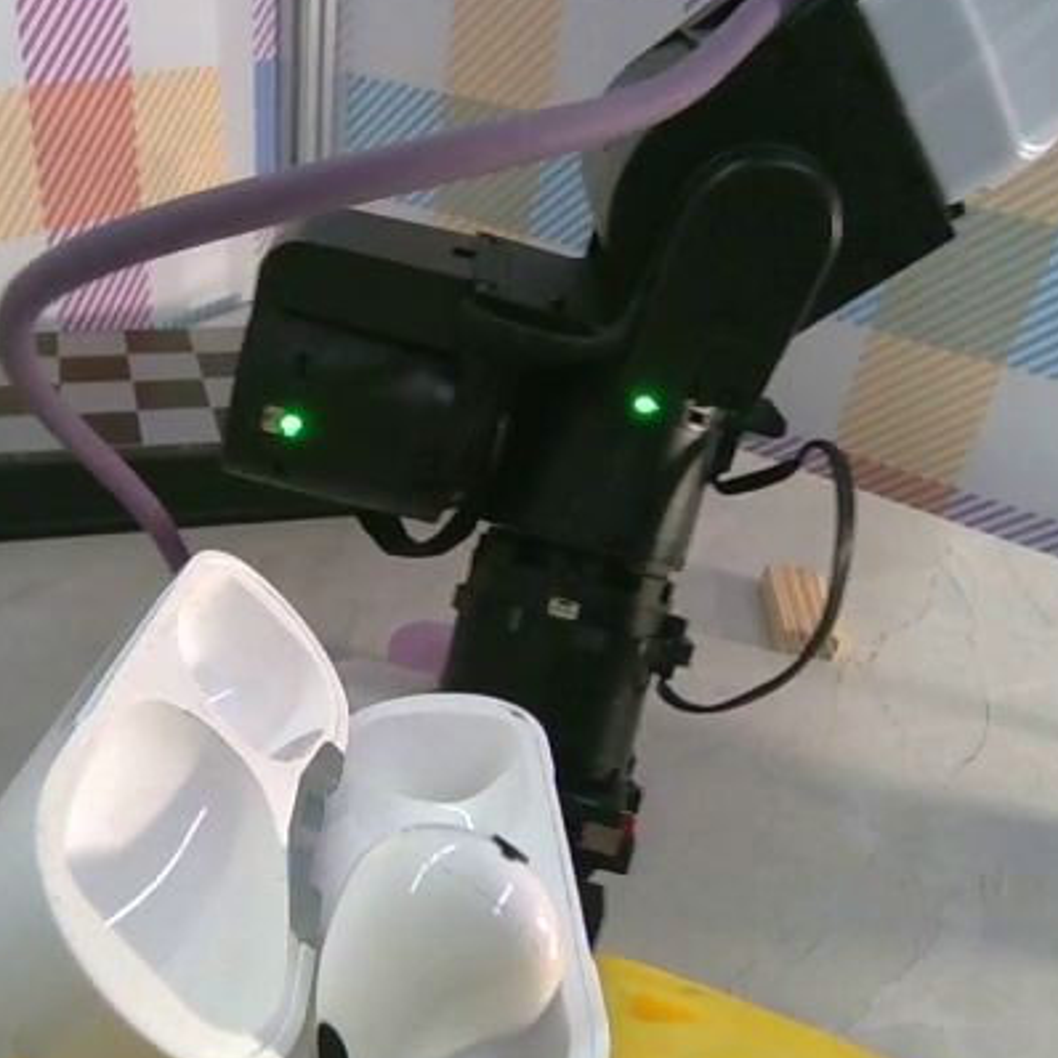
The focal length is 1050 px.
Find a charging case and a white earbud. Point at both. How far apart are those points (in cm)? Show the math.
Charging case: pixel (168, 851), depth ~ 6.7 cm
White earbud: pixel (445, 950), depth ~ 6.4 cm
Difference in the image plane ~ 1.9 cm
Depth difference = 6.7 - 6.4 = 0.3 cm
Distance = sqrt(difference in the image plane**2 + depth difference**2) = sqrt(1.9**2 + 0.3**2) = 1.9 cm
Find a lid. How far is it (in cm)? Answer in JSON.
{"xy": [198, 766], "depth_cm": 7.4}
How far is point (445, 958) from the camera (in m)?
0.06
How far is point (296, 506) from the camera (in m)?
0.57
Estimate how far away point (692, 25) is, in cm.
23.5
